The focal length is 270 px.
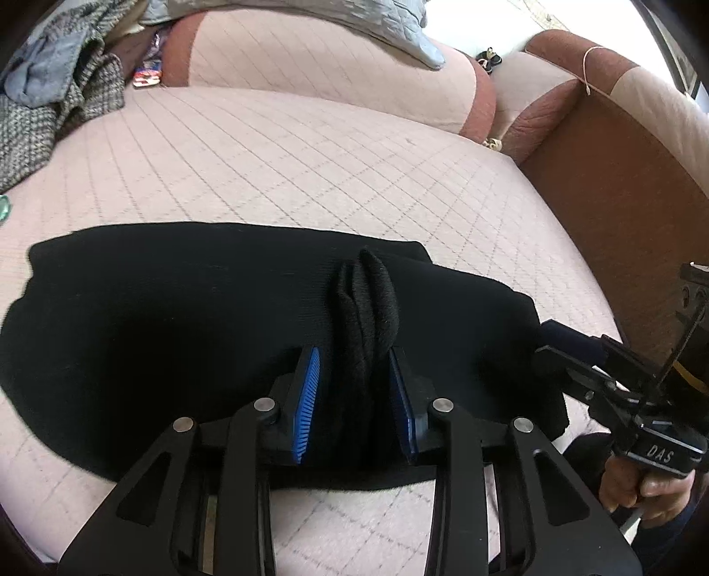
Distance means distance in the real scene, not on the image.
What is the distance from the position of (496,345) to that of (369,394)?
0.092 meters

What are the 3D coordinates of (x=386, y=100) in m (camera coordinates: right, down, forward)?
(0.073, -0.398, 0.469)

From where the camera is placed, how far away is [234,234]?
0.484ft

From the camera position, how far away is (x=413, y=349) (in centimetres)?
13.6

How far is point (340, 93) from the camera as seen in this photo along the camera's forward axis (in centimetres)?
44.9

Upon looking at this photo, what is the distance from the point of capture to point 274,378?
115 millimetres

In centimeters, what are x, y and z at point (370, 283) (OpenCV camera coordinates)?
(1.0, -0.3, 13.8)

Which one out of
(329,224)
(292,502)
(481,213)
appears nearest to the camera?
(292,502)

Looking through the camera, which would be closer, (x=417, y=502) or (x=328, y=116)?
(x=417, y=502)

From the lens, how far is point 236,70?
0.370 meters

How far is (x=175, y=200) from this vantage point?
185 mm

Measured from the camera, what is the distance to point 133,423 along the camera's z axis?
0.083 m

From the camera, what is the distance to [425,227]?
26.2 centimetres

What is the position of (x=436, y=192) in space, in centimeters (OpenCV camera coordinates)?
(10.5, -12.0, 31.0)

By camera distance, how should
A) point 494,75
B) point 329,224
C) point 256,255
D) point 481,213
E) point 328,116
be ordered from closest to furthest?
1. point 256,255
2. point 329,224
3. point 481,213
4. point 328,116
5. point 494,75

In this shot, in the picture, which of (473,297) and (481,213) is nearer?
(473,297)

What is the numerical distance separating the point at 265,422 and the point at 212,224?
127mm

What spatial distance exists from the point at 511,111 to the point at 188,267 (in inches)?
30.42

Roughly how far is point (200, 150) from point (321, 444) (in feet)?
0.949

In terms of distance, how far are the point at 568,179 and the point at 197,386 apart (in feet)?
2.560

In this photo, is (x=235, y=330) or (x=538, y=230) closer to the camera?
(x=235, y=330)

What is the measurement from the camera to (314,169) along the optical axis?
26.2 centimetres

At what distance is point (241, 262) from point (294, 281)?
31mm
